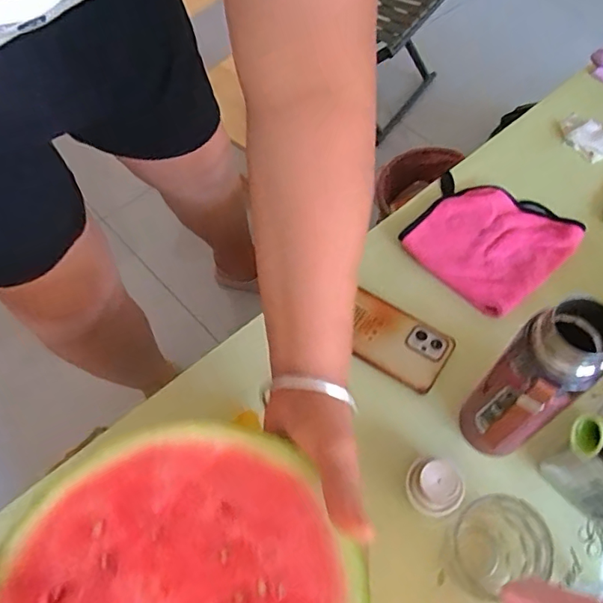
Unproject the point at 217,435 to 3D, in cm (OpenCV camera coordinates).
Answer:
(-5.2, 8.7, 32.1)

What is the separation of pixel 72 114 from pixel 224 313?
2.121ft

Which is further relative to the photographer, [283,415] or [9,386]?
[9,386]

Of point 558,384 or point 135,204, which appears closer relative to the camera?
point 558,384

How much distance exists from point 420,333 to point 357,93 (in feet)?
0.94

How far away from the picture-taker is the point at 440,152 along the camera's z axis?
1.03m

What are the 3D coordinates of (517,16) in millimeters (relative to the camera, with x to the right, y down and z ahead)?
(613, -790, 1424)

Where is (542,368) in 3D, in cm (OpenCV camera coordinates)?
(17.1, 4.8, 33.6)

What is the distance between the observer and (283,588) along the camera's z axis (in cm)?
25.5

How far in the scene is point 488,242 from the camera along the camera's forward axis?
60.3 centimetres

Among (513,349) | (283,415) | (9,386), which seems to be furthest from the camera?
(9,386)

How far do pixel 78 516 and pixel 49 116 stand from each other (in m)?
0.42

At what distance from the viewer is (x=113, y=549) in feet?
0.93

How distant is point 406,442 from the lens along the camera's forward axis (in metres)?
0.50

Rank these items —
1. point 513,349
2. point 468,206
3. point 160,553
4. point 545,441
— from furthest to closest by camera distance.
point 468,206 → point 545,441 → point 513,349 → point 160,553

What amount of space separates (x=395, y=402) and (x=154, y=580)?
12.30 inches

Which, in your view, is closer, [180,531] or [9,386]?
[180,531]

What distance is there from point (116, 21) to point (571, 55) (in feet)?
3.44

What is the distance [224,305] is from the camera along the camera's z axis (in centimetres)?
117.9

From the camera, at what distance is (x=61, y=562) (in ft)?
0.94

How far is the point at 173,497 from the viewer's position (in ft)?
0.98

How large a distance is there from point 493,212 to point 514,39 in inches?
38.68

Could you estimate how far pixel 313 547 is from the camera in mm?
265
